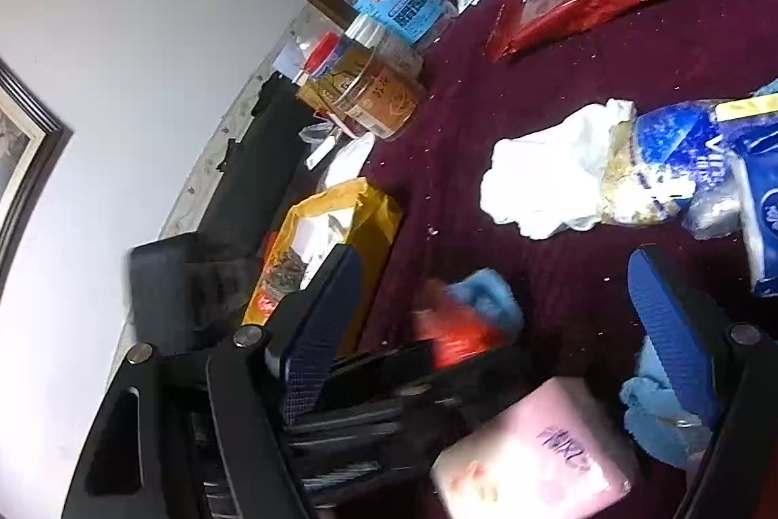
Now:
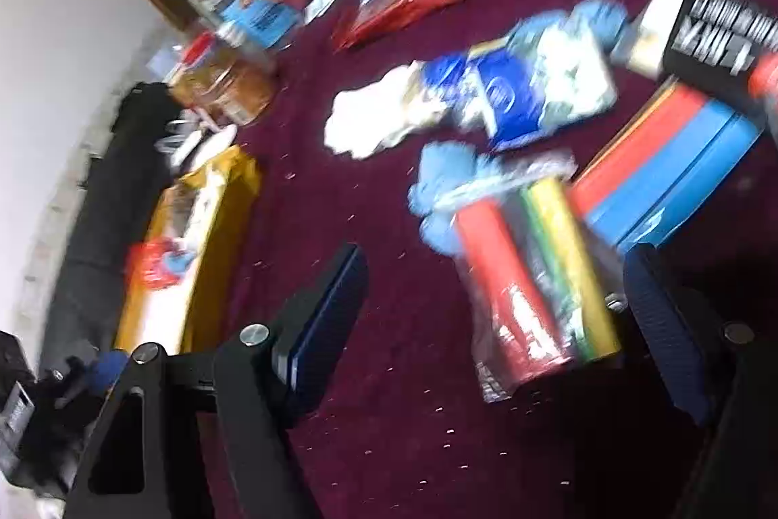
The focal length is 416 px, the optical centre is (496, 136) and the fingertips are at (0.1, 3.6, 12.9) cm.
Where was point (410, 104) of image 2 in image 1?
[617, 184]
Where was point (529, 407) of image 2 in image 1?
out of view
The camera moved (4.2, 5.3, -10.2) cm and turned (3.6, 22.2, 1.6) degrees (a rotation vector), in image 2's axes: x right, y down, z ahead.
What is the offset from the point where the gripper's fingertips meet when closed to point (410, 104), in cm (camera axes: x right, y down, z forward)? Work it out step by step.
Same point in image 1: (617, 184)
Lens distortion: small
With the camera's turn undone = (617, 184) rotated by (-3.6, -22.2, -1.6) degrees = (454, 208)
Disparity in y = 208 - 104 = 104 px
Pixels from centre = 208 - 136 = 72 px
Depth = (focal length * move down - pixels from centre * move ahead) / disparity = (416 * 5.3 - 72 * (-10.2)) / 104 = (2204.8 - (-734.4)) / 104 = 2939.2 / 104 = 28.3 cm
Right of the camera = (x - centre x) * depth / focal length = (410 - 496) * 28.3 / 416 = -5.9 cm
Down from the camera = (y - centre y) * depth / focal length = (104 - 136) * 28.3 / 416 = -2.2 cm
From the fingertips = (right, down, depth) - fingertips = (-5.9, -2.2, 28.3) - (0.1, 3.6, 12.9) = (-6.0, -5.8, 15.4) cm
Between the fingers? no
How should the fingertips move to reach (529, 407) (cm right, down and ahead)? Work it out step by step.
Same point in image 1: out of view, so can't triangulate
Depth: about 15.2 cm
Right of the camera: about 1.4 cm
Down from the camera: about 11.7 cm
From the fingertips = (right, down, depth) - fingertips = (1.4, 11.7, 15.2) - (0.1, 3.6, 12.9) = (1.3, 8.1, 2.3) cm
Between the fingers? no
